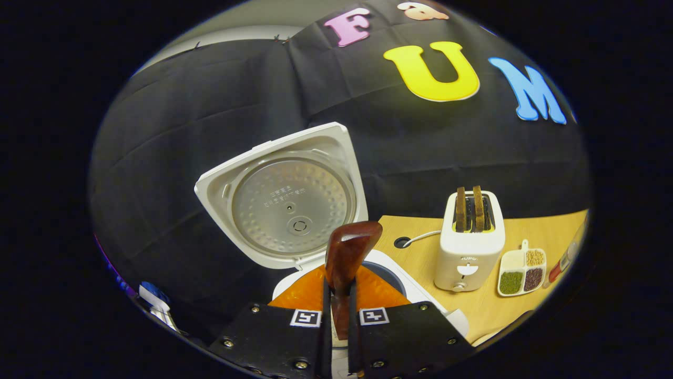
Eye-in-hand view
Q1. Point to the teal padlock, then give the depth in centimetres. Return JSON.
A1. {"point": null, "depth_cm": null}

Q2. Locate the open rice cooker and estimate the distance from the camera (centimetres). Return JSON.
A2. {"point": [294, 200], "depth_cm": 23}

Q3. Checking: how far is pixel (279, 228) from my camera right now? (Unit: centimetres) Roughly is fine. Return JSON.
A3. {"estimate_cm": 24}

